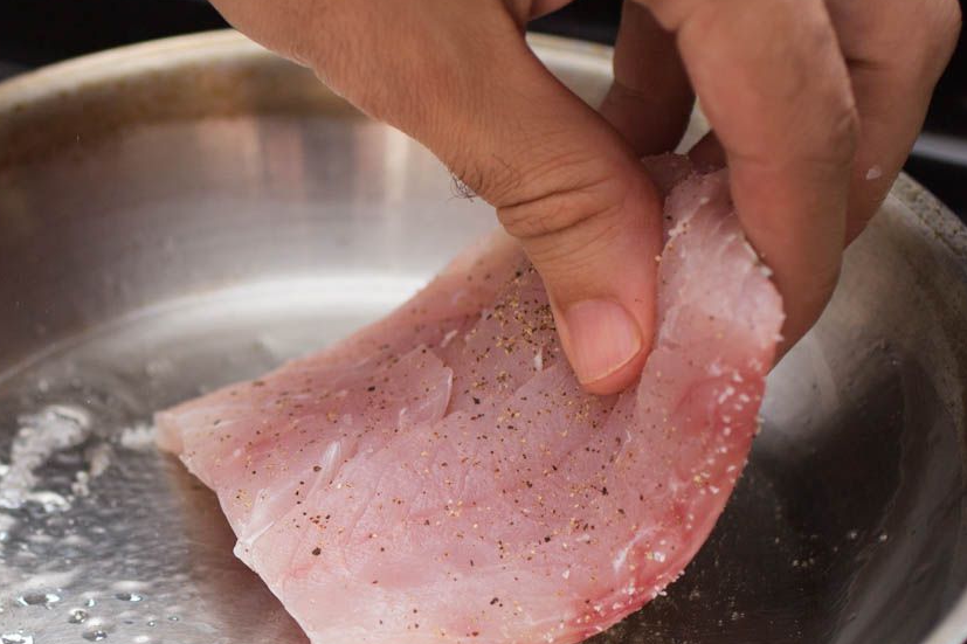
[INFO] width of the raw fish fillet: 79 mm
[INFO] the raw fish fillet depth estimate: 501 mm
